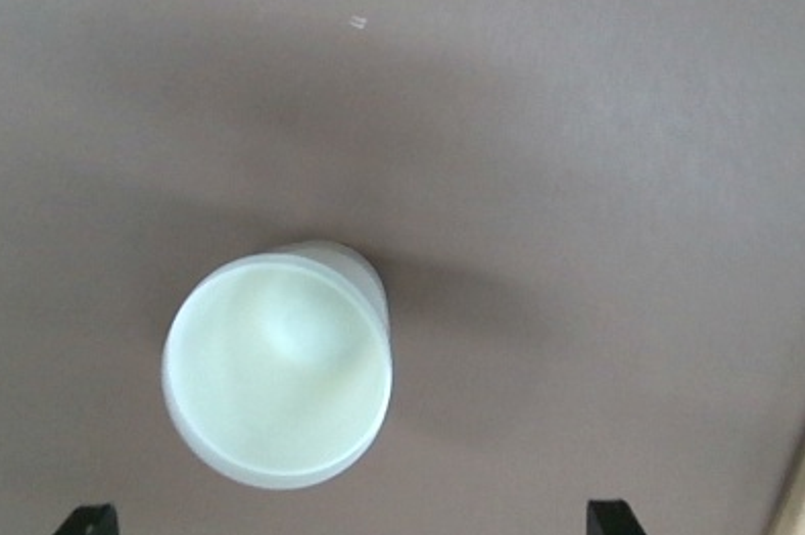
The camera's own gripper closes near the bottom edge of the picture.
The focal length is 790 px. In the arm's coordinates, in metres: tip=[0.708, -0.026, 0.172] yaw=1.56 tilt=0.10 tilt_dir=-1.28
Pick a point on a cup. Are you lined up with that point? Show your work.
Cup: at (280, 339)
Where the gripper would land: (413, 308)
Offset right in the image: about -0.056 m
Offset up in the image: about -0.014 m
Image right, in the arm's axes = (cos(yaw), sin(yaw)) = (cos(1.56), sin(1.56)) = (0.011, 1.000)
Image up, in the arm's axes = (-sin(yaw), cos(yaw)) = (-1.000, 0.011)
Move = offset right * image right + offset up * image up = -0.056 * (0.011, 1.000) + (-0.014) * (-1.000, 0.011) = (0.013, -0.056) m
New position = tip + move = (0.708, -0.026) + (0.013, -0.056) = (0.721, -0.082) m
Distance to move = sqrt(0.013^2 + (-0.056)^2) = 0.057 m
Lined up (within 0.02 m)? 0.057 >= 0.02, so no
